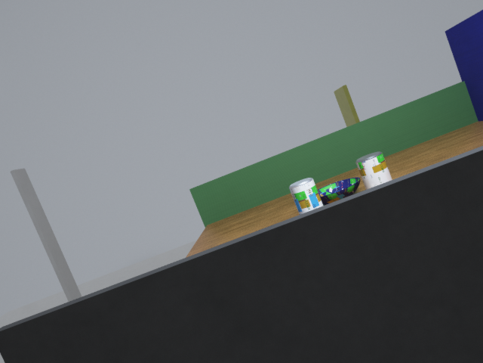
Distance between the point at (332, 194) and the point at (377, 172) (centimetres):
14.3
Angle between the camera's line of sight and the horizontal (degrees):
5
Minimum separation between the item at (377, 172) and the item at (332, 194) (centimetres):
3.0
